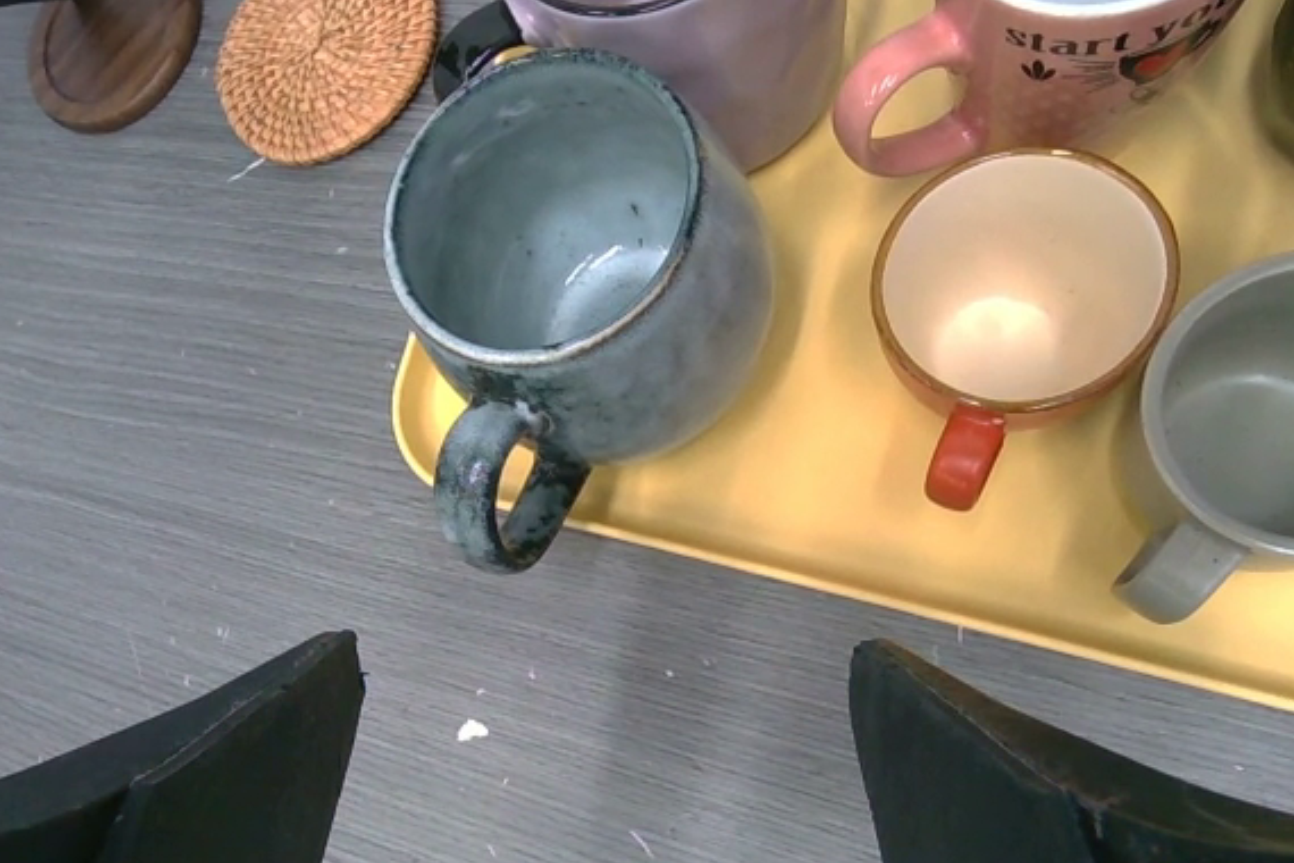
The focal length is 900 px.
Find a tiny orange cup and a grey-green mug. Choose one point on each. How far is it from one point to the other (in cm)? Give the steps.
Tiny orange cup: at (1027, 271), depth ≈ 23.5 cm
Grey-green mug: at (1240, 446), depth ≈ 22.4 cm
Difference in the image plane ≈ 6.9 cm
Depth difference = 23.5 - 22.4 = 1.1 cm
Straight-line distance = sqrt(difference in the image plane^2 + depth difference^2) = sqrt(6.9^2 + 1.1^2) = 7.0 cm
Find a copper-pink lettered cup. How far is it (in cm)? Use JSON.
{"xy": [1052, 66], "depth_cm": 19.1}
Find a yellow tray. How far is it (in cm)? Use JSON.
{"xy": [800, 491], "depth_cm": 26.4}
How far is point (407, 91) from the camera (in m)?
0.326
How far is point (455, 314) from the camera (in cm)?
23.7
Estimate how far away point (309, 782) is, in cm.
12.6
